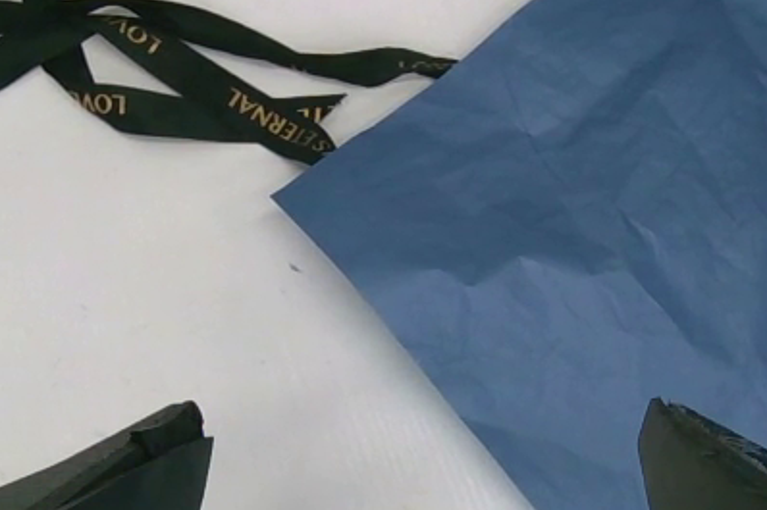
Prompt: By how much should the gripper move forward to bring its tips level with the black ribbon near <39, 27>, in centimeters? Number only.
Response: 30.0

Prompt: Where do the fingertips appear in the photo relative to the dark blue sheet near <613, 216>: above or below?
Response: below

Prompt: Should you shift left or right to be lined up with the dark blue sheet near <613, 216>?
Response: right

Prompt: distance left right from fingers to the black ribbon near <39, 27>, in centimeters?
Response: left: 21.0

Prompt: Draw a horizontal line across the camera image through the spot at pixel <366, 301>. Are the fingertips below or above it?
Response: below

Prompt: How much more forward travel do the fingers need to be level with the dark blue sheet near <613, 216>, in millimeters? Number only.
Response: 199

